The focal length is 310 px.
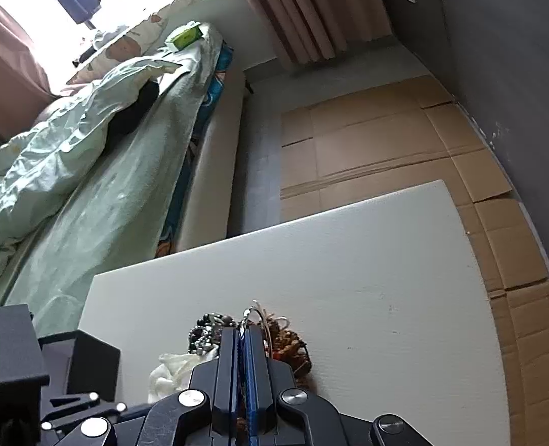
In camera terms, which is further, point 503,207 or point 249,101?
point 249,101

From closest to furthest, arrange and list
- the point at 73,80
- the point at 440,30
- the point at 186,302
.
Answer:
1. the point at 186,302
2. the point at 440,30
3. the point at 73,80

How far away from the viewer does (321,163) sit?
3.257 ft

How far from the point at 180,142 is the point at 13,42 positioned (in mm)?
1540

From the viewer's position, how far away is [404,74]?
1122 millimetres

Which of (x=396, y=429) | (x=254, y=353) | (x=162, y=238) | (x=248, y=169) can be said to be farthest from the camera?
(x=248, y=169)

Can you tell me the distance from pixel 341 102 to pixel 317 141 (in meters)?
0.25

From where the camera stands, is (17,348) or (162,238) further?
(162,238)

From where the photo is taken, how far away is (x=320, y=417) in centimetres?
6.7

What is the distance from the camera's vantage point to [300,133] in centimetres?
114.1

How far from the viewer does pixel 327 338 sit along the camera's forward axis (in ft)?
0.67

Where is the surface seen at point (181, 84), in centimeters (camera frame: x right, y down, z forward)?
(-25.3, -40.5, 80.9)

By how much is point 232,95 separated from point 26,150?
2.867ft

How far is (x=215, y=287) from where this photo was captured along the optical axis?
10.87 inches

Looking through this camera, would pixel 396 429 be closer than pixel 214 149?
Yes

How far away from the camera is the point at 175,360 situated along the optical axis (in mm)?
231

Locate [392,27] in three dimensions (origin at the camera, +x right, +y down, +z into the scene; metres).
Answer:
(0.612, -0.984, 1.258)

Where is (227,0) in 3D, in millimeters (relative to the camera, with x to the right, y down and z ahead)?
(-186, -1096, 1225)

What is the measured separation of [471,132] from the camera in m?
0.80

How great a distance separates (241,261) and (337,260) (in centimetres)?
9.1

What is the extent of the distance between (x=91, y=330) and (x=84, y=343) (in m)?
0.09

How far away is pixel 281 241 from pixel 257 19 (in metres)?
1.46

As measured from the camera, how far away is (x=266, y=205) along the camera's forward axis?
977 mm
